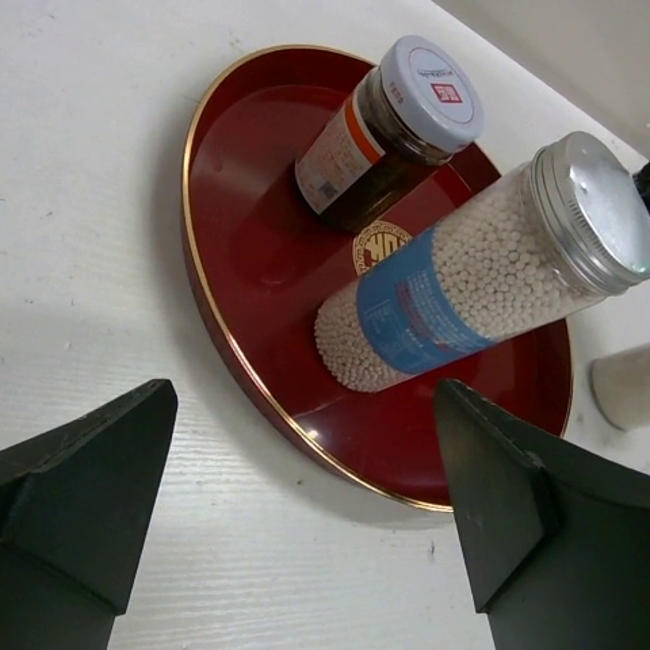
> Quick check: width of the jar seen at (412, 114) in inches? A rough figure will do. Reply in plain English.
2 inches or so.
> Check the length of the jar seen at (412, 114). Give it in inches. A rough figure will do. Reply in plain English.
I make the jar seen at (412, 114) about 4 inches.
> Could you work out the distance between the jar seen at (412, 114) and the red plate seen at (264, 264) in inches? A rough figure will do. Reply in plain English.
I'd say 4 inches.
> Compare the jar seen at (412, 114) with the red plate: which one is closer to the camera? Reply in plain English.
Pretty sure it's the jar.
